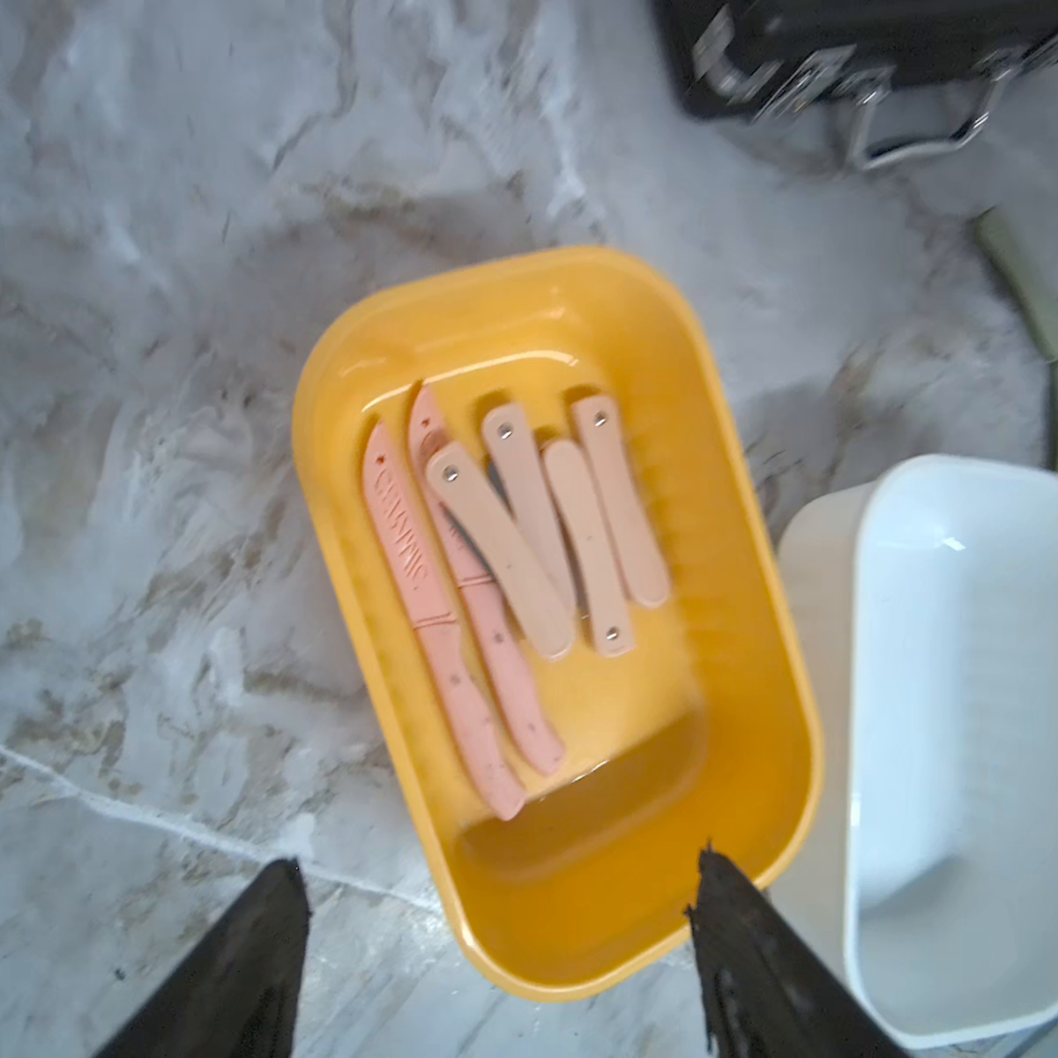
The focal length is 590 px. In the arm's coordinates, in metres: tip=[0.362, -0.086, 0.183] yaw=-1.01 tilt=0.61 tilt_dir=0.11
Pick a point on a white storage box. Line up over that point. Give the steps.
White storage box: pixel (942, 890)
Spot straight below the gripper: (405, 736)
Offset right in the picture ≈ 0.319 m
Offset up in the picture ≈ -0.114 m
Picture right, in the arm's axes = (cos(yaw), sin(yaw)) = (cos(-1.01), sin(-1.01)) = (0.532, -0.847)
Picture up, in the arm's axes = (-sin(yaw), cos(yaw)) = (0.847, 0.532)
Move = offset right · picture right + offset up · picture up = 0.319 · (0.532, -0.847) + (-0.114) · (0.847, 0.532) = (0.073, -0.331) m
Target = tip + move = (0.362, -0.086) + (0.073, -0.331) = (0.435, -0.417) m
Length of the move = √(0.073² + (-0.331)²) = 0.339 m
Already lined up (within 0.02 m)? 0.339 ≥ 0.02, so no
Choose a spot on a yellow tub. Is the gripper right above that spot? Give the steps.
Yellow tub: pixel (683, 725)
Spot straight below the gripper: (405, 736)
Offset right in the picture ≈ 0.147 m
Offset up in the picture ≈ -0.017 m
Picture right, in the arm's axes = (cos(yaw), sin(yaw)) = (cos(-1.01), sin(-1.01)) = (0.532, -0.847)
Picture up, in the arm's axes = (-sin(yaw), cos(yaw)) = (0.847, 0.532)
Move = offset right · picture right + offset up · picture up = 0.147 · (0.532, -0.847) + (-0.017) · (0.847, 0.532) = (0.064, -0.134) m
Target = tip + move = (0.362, -0.086) + (0.064, -0.134) = (0.426, -0.220) m
Length of the move = √(0.064² + (-0.134)²) = 0.148 m
Lined up (within 0.02 m)? 0.148 ≥ 0.02, so no
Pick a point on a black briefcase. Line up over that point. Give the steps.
Black briefcase: pixel (760, 56)
Spot straight below the gripper: (405, 736)
Offset right in the picture ≈ 0.158 m
Offset up in the picture ≈ 0.273 m
Picture right, in the arm's axes = (cos(yaw), sin(yaw)) = (cos(-1.01), sin(-1.01)) = (0.532, -0.847)
Picture up, in the arm's axes = (-sin(yaw), cos(yaw)) = (0.847, 0.532)
Move = offset right · picture right + offset up · picture up = 0.158 · (0.532, -0.847) + 0.273 · (0.847, 0.532) = (0.315, 0.011) m
Target = tip + move = (0.362, -0.086) + (0.315, 0.011) = (0.677, -0.075) m
Length of the move = √(0.315² + 0.011²) = 0.315 m
Already lined up (within 0.02 m)? 0.315 ≥ 0.02, so no
